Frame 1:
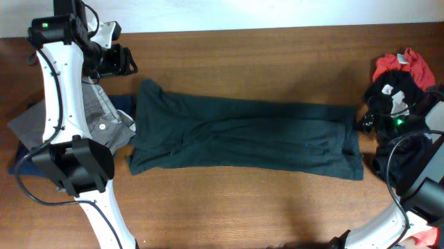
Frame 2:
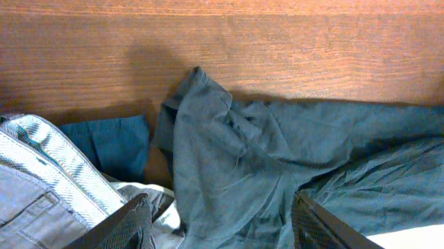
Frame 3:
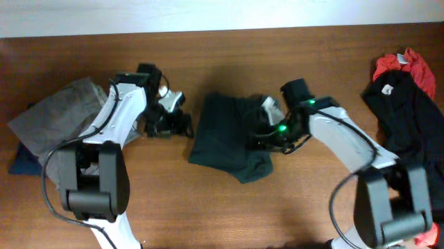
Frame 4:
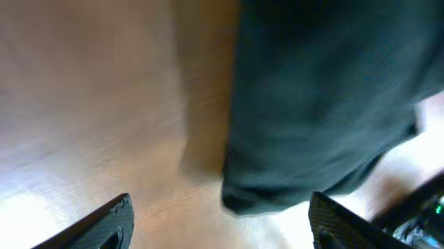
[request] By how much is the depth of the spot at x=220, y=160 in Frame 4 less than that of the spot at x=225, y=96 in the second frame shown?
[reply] 88 mm.
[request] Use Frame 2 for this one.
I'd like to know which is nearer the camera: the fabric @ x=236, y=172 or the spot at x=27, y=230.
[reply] The spot at x=27, y=230.
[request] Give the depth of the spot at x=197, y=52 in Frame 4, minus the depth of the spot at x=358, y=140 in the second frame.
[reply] -208 mm.
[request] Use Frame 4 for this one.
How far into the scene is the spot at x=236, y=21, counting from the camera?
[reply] Roughly 136 mm.
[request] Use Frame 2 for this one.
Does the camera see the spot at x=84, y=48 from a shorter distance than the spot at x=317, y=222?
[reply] Nope.
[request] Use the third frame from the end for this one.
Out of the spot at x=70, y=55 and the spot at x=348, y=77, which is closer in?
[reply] The spot at x=70, y=55.
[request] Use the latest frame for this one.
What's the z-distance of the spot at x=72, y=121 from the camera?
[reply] Roughly 122 mm.
